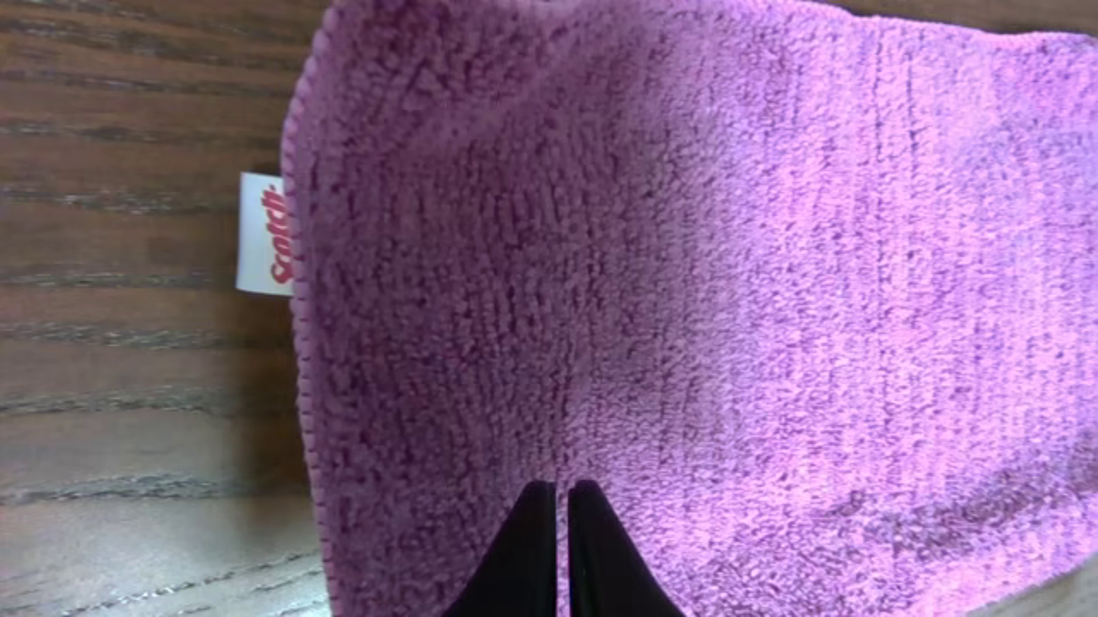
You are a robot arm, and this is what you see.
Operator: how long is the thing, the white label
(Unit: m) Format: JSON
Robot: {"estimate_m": 0.02}
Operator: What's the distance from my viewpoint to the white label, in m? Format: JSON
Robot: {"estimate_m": 0.10}
